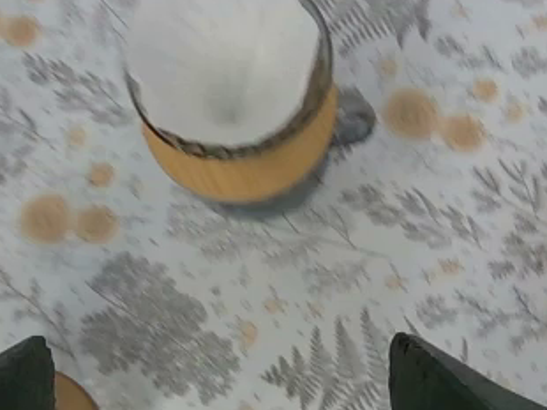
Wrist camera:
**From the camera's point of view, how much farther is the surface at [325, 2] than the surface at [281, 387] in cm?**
7.6

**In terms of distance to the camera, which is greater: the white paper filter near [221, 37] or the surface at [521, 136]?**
surface at [521, 136]

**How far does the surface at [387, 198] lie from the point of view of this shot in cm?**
51.7

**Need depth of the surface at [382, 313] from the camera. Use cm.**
49.5

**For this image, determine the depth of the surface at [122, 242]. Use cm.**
51.5

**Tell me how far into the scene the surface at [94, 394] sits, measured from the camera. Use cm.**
48.6

